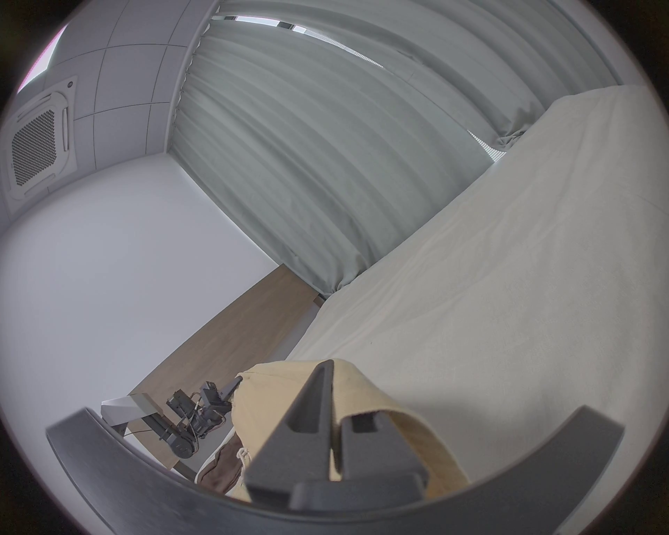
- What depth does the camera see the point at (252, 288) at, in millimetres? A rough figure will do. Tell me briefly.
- Approximately 1188 millimetres.
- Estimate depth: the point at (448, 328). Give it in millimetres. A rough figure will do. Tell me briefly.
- Depth: 262 millimetres.
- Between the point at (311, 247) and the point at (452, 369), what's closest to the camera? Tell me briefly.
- It looks like the point at (452, 369) is nearer.
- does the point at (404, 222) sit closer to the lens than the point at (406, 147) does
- no
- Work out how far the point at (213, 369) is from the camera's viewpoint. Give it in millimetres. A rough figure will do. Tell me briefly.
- Around 769 millimetres.
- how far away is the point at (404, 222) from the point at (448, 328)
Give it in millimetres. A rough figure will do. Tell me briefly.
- 808 millimetres or so.
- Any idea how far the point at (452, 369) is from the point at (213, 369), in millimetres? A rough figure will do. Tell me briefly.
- My estimate is 1062 millimetres.
